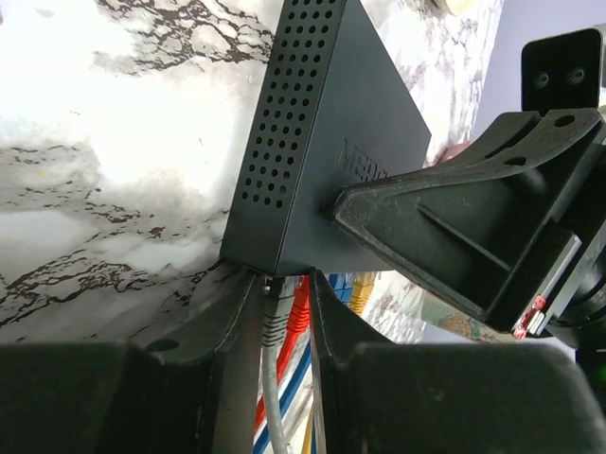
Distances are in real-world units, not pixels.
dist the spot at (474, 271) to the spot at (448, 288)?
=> 2 centimeters.
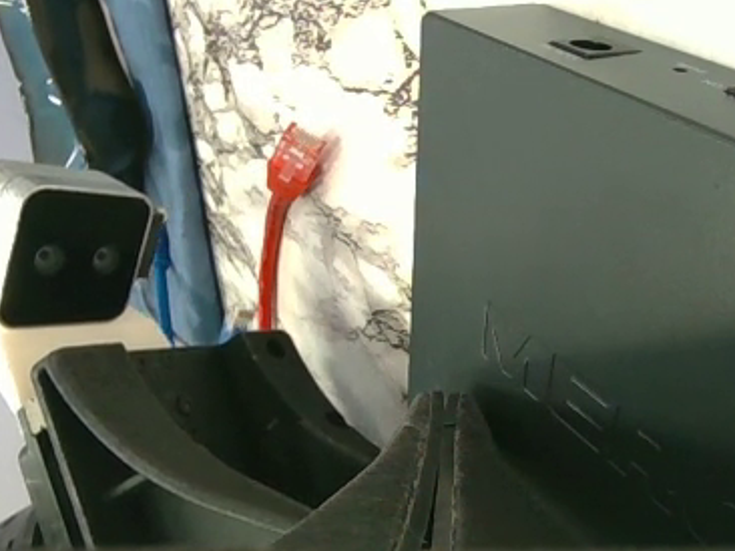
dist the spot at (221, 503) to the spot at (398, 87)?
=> 11 centimeters.
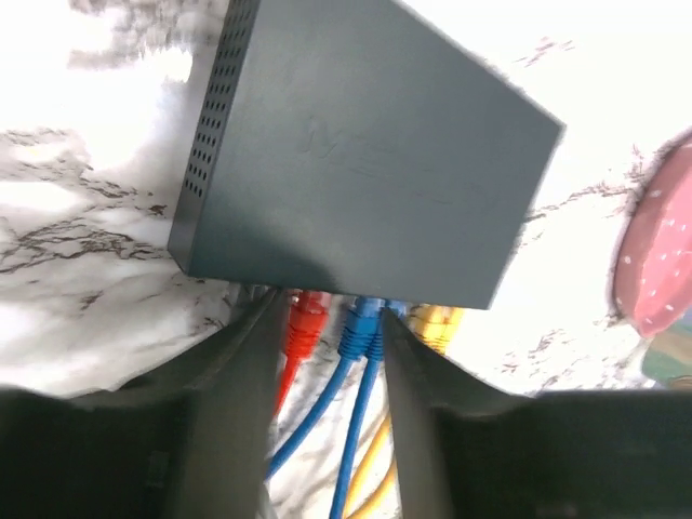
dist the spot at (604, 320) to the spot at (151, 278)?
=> 39 centimeters.
